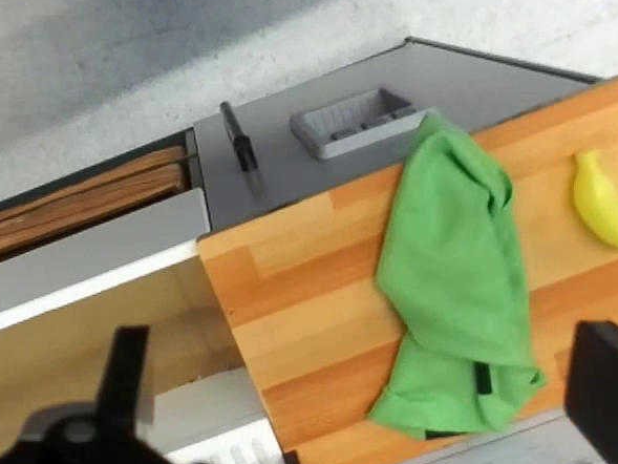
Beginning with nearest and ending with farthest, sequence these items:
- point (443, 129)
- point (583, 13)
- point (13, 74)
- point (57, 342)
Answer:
1. point (443, 129)
2. point (57, 342)
3. point (13, 74)
4. point (583, 13)

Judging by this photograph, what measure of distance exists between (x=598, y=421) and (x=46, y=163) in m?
1.038

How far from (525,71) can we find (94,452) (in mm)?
675

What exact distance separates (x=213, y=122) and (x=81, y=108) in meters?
0.212

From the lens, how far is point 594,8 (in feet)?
3.739

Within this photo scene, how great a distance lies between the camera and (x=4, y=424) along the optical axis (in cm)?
68.7

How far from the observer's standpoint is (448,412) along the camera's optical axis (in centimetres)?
61.4

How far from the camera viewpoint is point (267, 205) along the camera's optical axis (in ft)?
1.956

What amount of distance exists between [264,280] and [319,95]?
1.431 feet

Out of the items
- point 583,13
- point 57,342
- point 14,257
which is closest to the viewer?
point 57,342

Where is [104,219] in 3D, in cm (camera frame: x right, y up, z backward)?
(-21.3, 1.3, -78.4)

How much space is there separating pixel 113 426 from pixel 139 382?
0.015 m

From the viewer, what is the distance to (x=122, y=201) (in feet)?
2.619

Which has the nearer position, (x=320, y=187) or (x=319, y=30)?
(x=320, y=187)

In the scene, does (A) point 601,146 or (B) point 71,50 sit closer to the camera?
(A) point 601,146

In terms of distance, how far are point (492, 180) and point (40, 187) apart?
66.8 centimetres

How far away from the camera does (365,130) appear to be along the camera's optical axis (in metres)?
0.680

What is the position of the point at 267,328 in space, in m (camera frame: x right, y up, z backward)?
(-0.033, -0.075, -0.596)

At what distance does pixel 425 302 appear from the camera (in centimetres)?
57.2

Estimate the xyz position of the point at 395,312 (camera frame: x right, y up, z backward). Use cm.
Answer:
(6.6, -6.3, -60.3)

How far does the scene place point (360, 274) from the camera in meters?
0.590

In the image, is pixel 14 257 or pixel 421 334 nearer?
pixel 421 334

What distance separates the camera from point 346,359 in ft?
2.014
